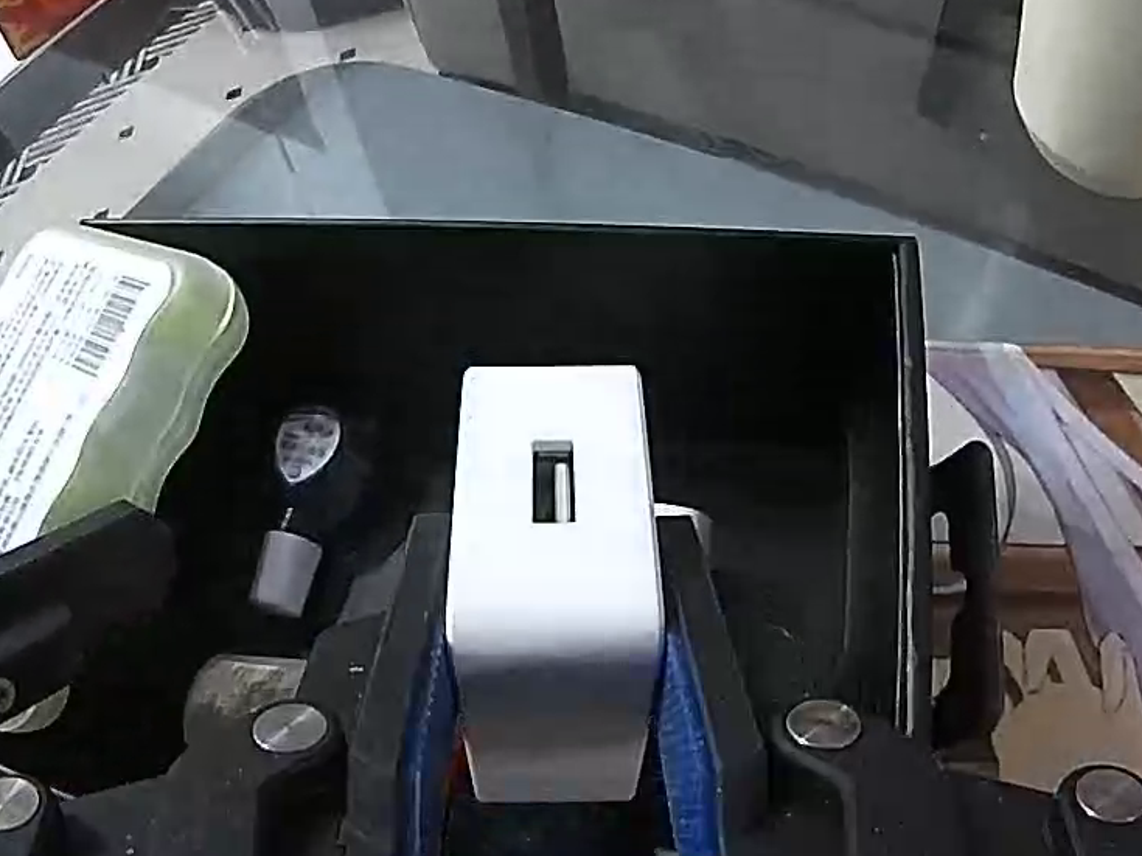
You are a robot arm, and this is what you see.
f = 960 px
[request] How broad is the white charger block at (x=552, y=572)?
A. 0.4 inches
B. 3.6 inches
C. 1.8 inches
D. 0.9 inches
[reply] D.
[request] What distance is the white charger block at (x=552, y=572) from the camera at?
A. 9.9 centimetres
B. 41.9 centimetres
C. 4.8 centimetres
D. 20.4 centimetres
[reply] A.
